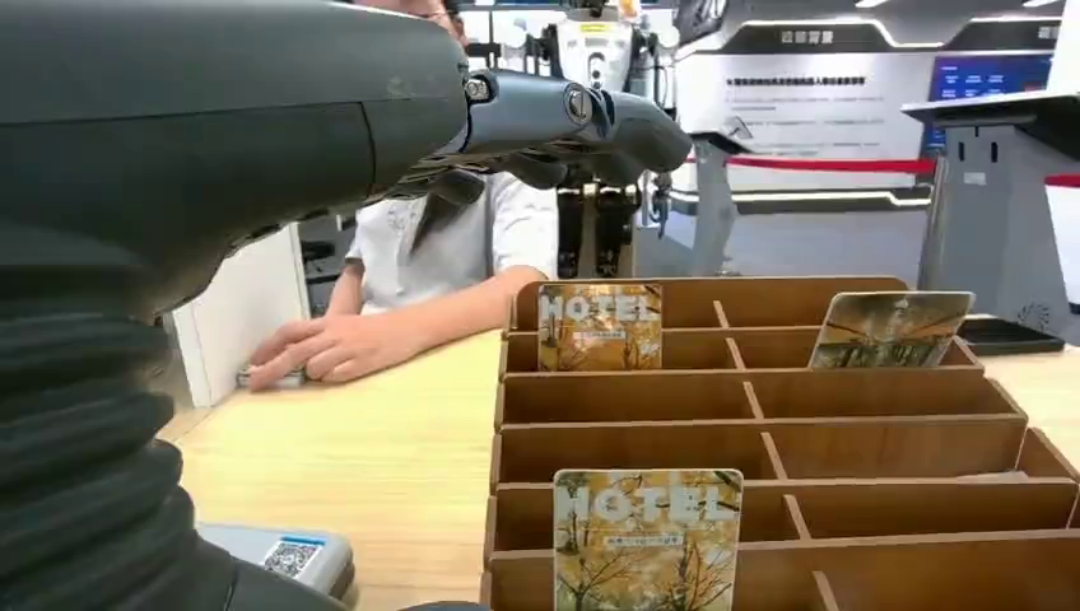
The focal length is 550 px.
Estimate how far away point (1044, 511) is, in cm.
17.9
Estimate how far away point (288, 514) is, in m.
0.31
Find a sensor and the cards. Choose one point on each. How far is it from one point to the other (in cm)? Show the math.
Sensor: at (273, 554), depth ≈ 24.4 cm
Cards: at (600, 327), depth ≈ 23.9 cm
Gap in the image plane ≈ 17.9 cm
Depth gap = 24.4 - 23.9 = 0.5 cm
Straight-line distance = √(gap in the image plane² + depth gap²) = √(17.9² + 0.5²) = 17.9 cm
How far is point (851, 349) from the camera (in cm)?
22.2
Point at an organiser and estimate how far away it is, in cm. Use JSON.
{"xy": [764, 395], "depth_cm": 22.5}
